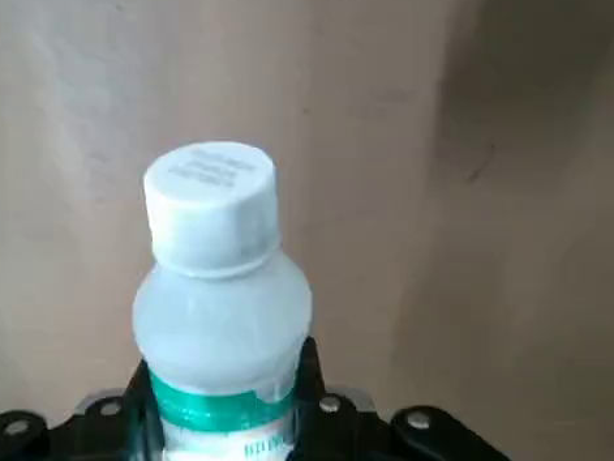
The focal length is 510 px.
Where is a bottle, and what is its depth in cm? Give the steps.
Pixel: (223, 303)
Opposite edges: (133, 317), (309, 317)
Size in the image = 309 - 133 = 176 px
Physical size ~ 4.3 cm
Distance = focal length * physical size / size in the image = 510 * 4.3 / 176 = 12.5 cm
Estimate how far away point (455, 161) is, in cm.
22.8
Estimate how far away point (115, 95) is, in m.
0.243
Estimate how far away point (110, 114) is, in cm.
24.9
